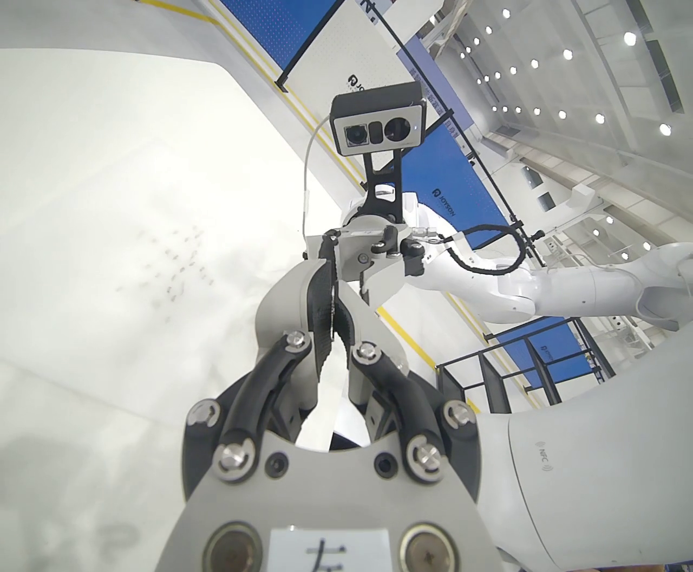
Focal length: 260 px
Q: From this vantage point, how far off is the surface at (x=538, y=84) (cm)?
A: Approx. 461.6 cm
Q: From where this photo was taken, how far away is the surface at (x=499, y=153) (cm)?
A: Approx. 542.5 cm
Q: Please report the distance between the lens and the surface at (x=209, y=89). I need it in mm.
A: Approx. 478 mm
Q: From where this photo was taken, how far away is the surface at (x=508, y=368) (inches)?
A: Approx. 132.6 in
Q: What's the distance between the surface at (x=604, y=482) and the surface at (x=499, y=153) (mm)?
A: Approx. 6842 mm
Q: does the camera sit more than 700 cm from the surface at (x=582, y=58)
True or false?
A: False
